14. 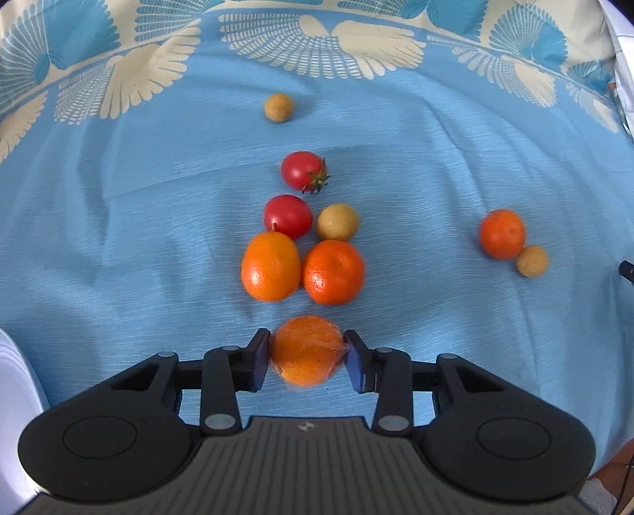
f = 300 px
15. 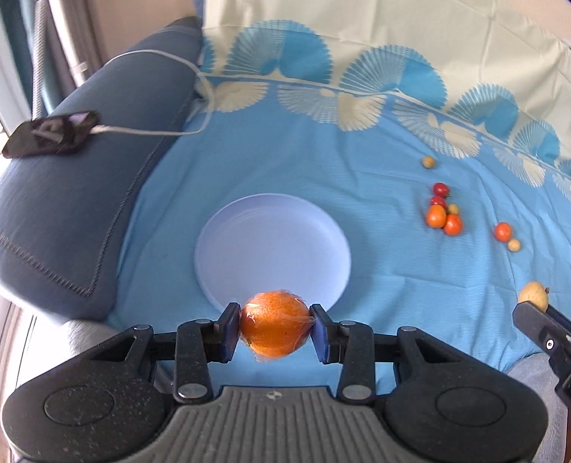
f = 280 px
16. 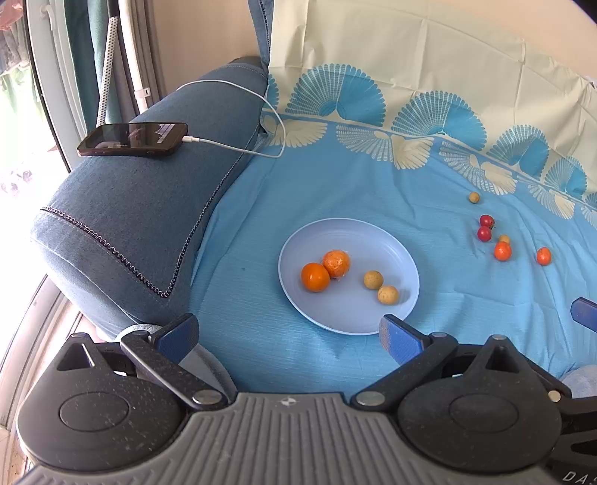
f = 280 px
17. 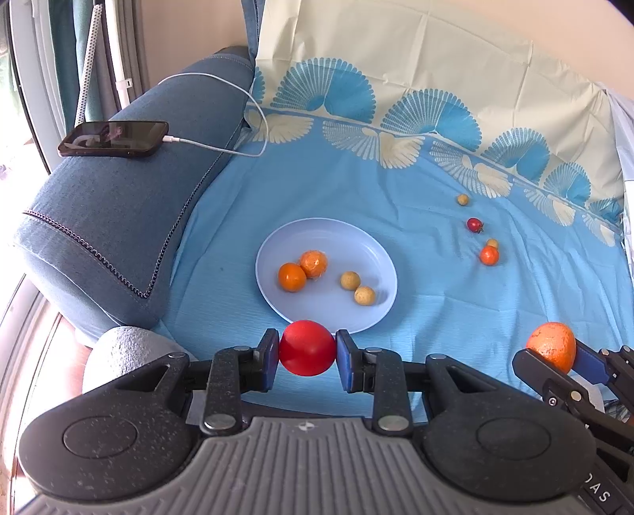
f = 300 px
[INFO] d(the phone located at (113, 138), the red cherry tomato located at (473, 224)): 634 mm
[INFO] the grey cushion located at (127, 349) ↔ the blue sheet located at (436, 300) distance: 410 mm
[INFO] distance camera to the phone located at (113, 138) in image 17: 302 mm
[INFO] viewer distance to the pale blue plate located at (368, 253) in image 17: 445 mm
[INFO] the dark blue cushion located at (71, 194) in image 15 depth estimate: 255 mm
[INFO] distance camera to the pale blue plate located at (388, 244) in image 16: 410 mm
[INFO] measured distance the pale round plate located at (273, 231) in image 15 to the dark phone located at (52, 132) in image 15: 347 mm
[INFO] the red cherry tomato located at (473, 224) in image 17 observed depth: 520 mm
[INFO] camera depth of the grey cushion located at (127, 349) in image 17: 256 mm
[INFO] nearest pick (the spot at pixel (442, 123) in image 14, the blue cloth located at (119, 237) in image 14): the blue cloth located at (119, 237) in image 14
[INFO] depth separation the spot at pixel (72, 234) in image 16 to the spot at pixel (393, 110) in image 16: 413 mm
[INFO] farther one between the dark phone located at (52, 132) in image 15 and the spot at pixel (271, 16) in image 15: the spot at pixel (271, 16) in image 15
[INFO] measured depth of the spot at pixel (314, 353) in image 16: 312 mm
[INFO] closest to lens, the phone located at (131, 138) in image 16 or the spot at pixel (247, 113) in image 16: the phone located at (131, 138) in image 16
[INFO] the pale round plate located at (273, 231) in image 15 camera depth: 391 mm
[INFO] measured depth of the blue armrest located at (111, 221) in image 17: 267 mm
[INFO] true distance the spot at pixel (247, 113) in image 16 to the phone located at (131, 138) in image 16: 295 mm
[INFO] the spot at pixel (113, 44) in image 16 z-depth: 456 mm
